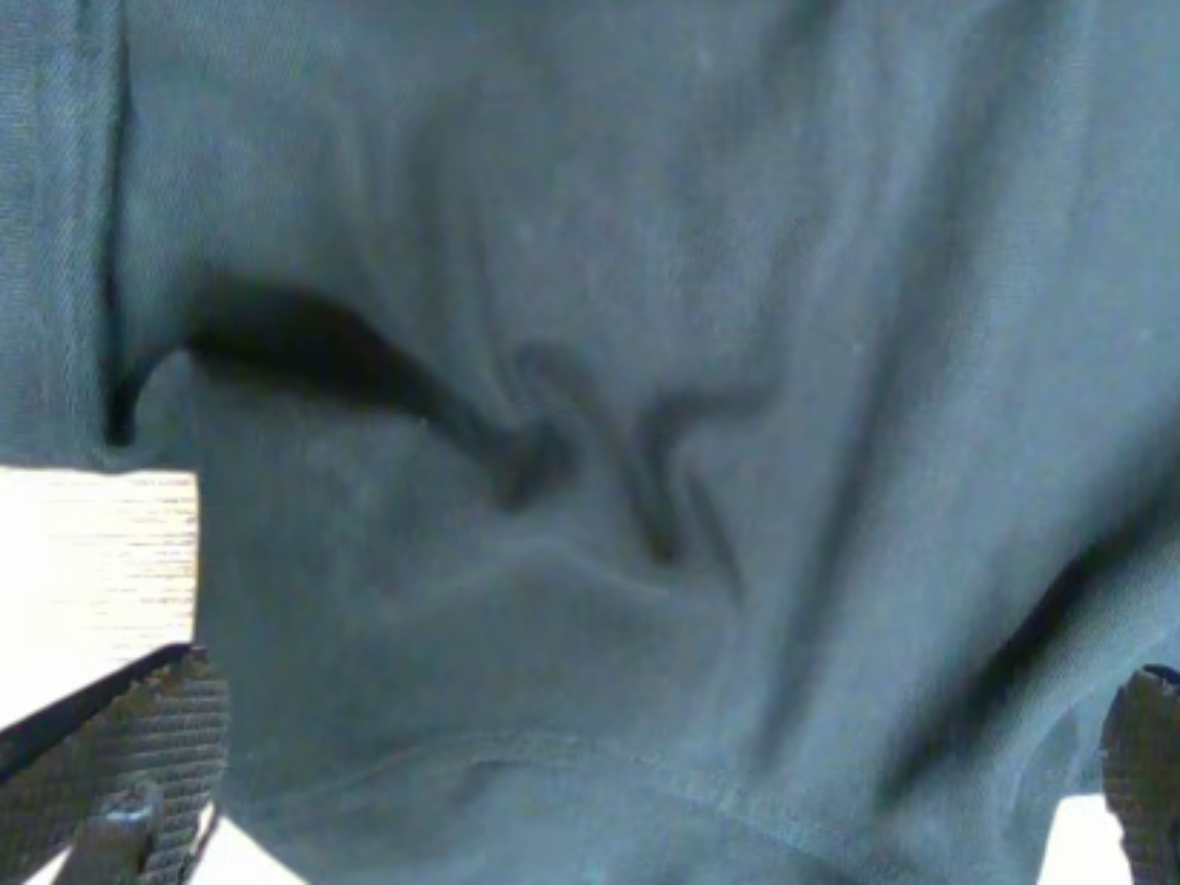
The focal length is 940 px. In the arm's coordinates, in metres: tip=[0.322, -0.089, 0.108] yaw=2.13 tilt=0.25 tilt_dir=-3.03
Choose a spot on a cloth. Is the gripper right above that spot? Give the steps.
Cloth: pixel (819, 285)
Spot straight below the gripper: (612, 401)
Error right in the image ~ 0.046 m
Error up in the image ~ 0.026 m
Image right, in the arm's axes = (cos(yaw), sin(yaw)) = (cos(2.13), sin(2.13)) = (-0.531, 0.848)
Image up, in the arm's axes = (-sin(yaw), cos(yaw)) = (-0.848, -0.531)
Move = error right * image right + error up * image up = 0.046 * (-0.531, 0.848) + 0.026 * (-0.848, -0.531) = (-0.046, 0.025) m
New position = tip + move = (0.322, -0.089) + (-0.046, 0.025) = (0.276, -0.064) m
Distance to move = sqrt((-0.046)**2 + 0.025**2) = 0.052 m
Lined up (within 0.02 m)? 0.052 >= 0.02, so no
